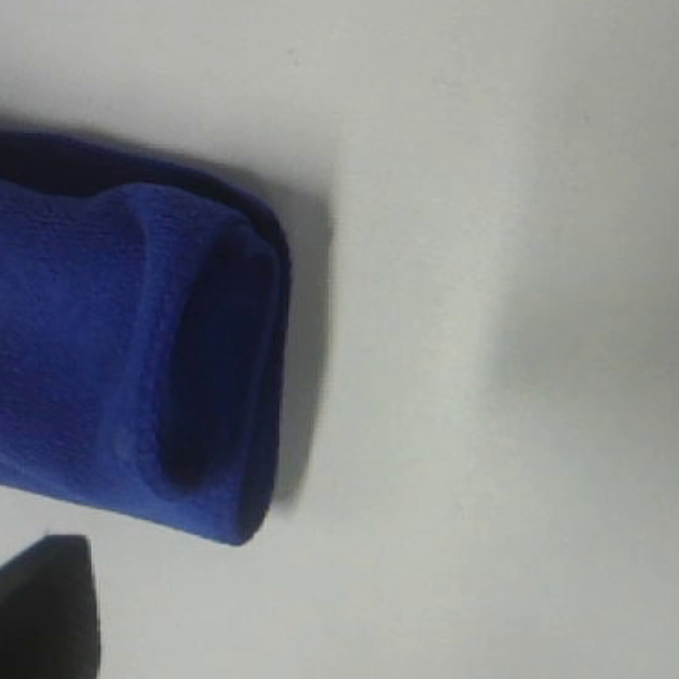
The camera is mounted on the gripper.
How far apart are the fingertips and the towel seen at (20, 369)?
Around 11.6 cm.
